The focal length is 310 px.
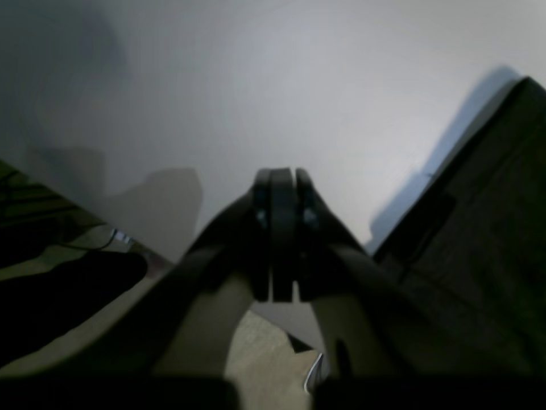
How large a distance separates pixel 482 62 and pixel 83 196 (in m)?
0.305

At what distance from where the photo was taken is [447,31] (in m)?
0.211

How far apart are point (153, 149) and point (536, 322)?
0.308 meters

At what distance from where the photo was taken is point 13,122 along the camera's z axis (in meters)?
0.240

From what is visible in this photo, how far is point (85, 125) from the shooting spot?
23.5 centimetres

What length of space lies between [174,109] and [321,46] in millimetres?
115

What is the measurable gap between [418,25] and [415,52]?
0.018 meters

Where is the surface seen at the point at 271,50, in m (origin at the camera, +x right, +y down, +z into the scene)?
(-0.001, -0.110, 0.220)

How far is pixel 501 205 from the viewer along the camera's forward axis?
0.699ft

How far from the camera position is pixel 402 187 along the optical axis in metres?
0.221

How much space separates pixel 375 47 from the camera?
0.706 ft

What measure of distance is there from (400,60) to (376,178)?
0.083 m

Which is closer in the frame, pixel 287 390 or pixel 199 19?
pixel 199 19

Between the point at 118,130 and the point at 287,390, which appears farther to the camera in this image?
the point at 287,390

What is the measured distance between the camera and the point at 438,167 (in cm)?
21.7

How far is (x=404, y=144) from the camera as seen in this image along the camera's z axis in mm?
219

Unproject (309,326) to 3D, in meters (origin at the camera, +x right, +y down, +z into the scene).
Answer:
(0.028, 0.093, 0.235)

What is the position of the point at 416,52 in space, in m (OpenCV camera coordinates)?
(0.100, -0.107, 0.214)

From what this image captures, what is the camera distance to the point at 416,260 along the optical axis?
22.0cm

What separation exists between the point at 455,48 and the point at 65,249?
1.047m
